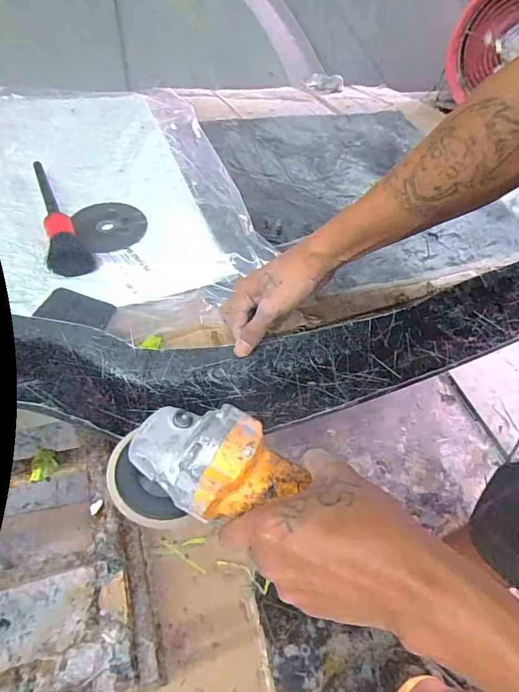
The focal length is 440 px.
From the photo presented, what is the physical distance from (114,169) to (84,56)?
97.4 cm

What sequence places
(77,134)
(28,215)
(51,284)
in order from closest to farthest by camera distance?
(51,284), (28,215), (77,134)

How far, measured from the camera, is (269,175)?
0.744 m

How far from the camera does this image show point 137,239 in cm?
57.3

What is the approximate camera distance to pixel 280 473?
30.6 cm

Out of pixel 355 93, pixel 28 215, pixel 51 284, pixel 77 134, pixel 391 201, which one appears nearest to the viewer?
pixel 391 201

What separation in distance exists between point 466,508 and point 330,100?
107.8 cm

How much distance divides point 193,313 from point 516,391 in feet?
4.470

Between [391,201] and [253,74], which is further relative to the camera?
[253,74]

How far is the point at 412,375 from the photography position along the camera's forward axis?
494 millimetres

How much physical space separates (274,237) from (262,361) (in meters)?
0.239

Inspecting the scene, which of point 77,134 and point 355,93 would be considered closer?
point 77,134

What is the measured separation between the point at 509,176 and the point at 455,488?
1.111m

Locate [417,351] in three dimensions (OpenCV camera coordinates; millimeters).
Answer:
(186, 6, 522)

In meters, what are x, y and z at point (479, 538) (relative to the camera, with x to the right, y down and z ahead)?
(0.326, 0.285, 0.657)

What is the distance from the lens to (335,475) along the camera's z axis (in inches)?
11.43

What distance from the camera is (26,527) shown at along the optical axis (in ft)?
3.284

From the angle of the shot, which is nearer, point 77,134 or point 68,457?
point 68,457

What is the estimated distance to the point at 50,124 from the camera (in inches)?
28.30

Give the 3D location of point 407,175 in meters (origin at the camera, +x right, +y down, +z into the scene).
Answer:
(0.116, -0.134, 0.348)

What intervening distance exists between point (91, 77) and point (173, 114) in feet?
2.832

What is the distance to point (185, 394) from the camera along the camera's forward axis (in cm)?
45.3

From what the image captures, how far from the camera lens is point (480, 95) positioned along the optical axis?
29.9 cm
